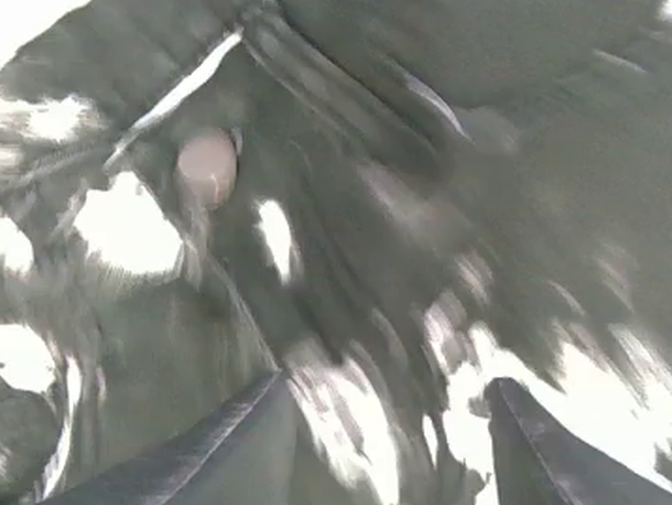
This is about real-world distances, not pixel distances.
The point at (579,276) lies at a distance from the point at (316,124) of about 91 millimeters.
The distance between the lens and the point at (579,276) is 218 millimeters.
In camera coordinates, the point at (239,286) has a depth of 229 millimeters.
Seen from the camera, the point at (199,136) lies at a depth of 228 millimeters.
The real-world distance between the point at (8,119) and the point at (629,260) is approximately 192 millimeters.
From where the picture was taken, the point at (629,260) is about 217 millimeters away.
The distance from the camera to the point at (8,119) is 233 millimeters.
